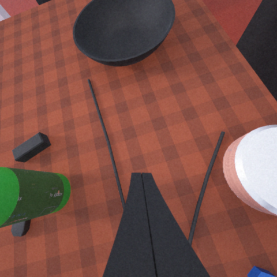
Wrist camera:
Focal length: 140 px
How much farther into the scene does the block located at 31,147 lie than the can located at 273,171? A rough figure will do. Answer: 50 mm
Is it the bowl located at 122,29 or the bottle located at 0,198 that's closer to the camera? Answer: the bottle
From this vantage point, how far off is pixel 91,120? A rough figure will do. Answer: 210 mm
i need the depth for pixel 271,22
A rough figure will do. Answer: 497 mm
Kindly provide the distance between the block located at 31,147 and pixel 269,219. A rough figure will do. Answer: 287 mm
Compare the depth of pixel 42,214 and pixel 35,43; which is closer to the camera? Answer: pixel 42,214
